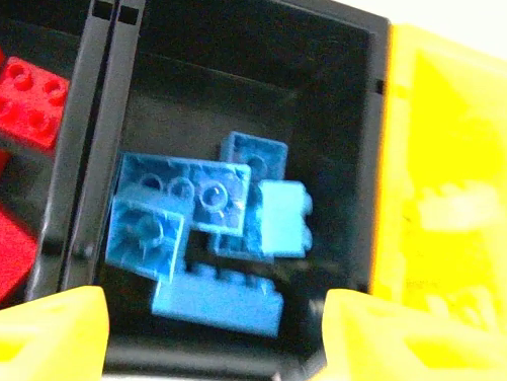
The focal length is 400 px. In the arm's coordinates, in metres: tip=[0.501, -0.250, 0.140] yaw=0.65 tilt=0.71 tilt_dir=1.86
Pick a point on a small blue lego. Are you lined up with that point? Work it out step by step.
Small blue lego: at (149, 220)
Going straight down, the gripper lands at: (162, 277)
Gap right in the picture ~ -0.006 m
Gap up in the picture ~ 0.025 m
Picture right, in the arm's axes = (cos(yaw), sin(yaw)) = (cos(0.65), sin(0.65)) = (0.796, 0.605)
Picture up, in the arm's axes = (-sin(yaw), cos(yaw)) = (-0.605, 0.796)
Move = gap right * picture right + gap up * picture up = -0.006 * (0.796, 0.605) + 0.025 * (-0.605, 0.796) = (-0.020, 0.016) m
Goal = tip + move = (0.501, -0.250) + (-0.020, 0.016) = (0.481, -0.234) m
Distance to move = sqrt((-0.020)**2 + 0.016**2) = 0.026 m
Lined up (within 0.02 m)? 0.026 >= 0.02, so no
